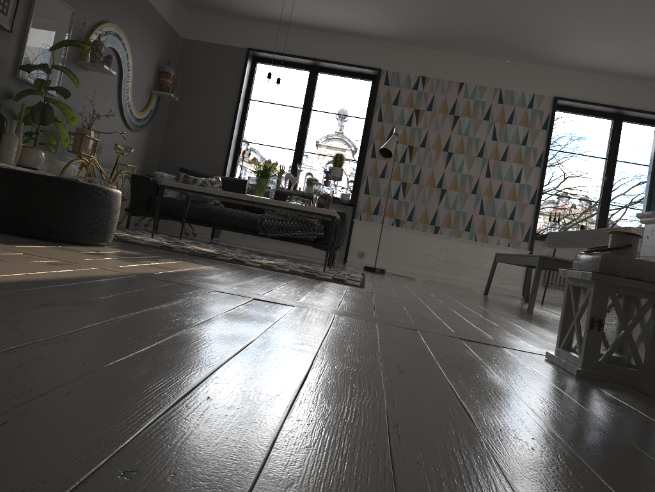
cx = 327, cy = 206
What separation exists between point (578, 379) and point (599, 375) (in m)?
0.09

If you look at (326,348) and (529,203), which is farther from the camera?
(529,203)

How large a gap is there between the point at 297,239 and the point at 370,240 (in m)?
1.83

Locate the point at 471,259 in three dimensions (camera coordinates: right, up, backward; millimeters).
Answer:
(1846, -666, -7275)

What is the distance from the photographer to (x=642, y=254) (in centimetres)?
217

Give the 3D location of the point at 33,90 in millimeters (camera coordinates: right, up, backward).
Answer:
(-2366, 942, -4555)

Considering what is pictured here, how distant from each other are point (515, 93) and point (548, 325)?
4.62 metres

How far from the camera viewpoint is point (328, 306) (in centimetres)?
236

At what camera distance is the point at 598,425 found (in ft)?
3.81

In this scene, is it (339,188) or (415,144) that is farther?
(339,188)

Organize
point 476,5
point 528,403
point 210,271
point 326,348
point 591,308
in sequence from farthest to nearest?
point 476,5
point 210,271
point 591,308
point 326,348
point 528,403

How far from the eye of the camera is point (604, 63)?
6.91 m

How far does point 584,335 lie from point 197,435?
4.70ft

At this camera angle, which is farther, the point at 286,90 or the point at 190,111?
the point at 286,90

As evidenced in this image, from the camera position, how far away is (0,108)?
424 cm

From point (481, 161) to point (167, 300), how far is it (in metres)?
6.22

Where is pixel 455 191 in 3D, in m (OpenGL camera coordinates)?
(1.66, 0.21, -7.36)

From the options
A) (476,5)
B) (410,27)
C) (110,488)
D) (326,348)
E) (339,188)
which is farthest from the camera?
(339,188)

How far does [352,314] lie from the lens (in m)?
2.24

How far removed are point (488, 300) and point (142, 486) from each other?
15.6ft

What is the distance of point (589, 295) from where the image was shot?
1805 mm

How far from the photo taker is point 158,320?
1.41 metres

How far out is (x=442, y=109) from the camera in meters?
7.44
